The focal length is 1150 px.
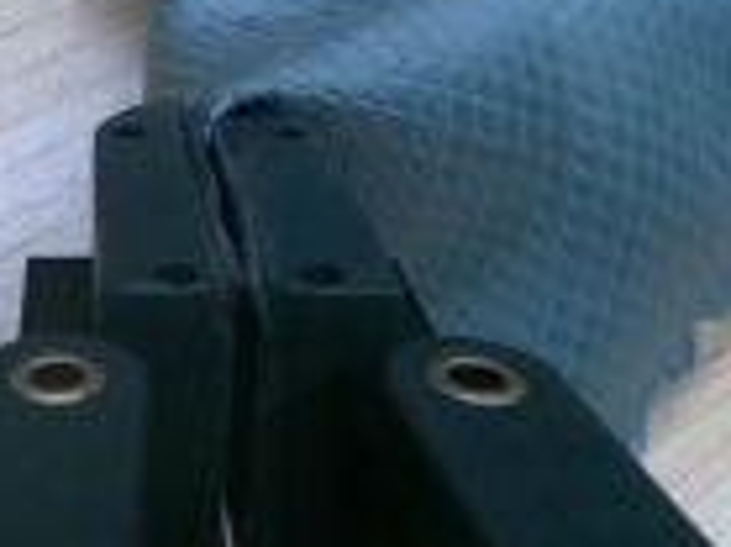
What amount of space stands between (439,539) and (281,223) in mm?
29

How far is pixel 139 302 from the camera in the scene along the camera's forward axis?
7.8cm

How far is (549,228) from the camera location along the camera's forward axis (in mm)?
115

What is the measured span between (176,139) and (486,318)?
0.125ft

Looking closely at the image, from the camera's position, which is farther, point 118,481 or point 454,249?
point 454,249

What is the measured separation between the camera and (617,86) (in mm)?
115

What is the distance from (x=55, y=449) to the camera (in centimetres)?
6.5

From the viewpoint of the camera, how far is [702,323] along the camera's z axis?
16.5 centimetres

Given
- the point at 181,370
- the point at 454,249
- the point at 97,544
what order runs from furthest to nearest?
the point at 454,249, the point at 181,370, the point at 97,544

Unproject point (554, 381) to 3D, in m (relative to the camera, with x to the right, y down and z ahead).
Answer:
(0.011, 0.006, 0.076)

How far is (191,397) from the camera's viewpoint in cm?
8.0

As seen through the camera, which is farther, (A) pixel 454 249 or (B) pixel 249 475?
(A) pixel 454 249

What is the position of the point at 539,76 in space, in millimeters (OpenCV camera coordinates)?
(16, -18, 111)

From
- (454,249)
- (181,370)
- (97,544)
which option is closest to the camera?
(97,544)

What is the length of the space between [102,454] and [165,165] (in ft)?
0.11

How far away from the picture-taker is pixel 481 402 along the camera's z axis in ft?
0.24

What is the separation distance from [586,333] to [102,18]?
0.276 ft

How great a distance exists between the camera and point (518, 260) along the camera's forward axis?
117 mm

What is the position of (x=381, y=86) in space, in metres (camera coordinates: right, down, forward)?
(0.001, -0.017, 0.107)

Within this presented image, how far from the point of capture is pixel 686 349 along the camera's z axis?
0.531ft

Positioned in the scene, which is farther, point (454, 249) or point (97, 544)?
point (454, 249)
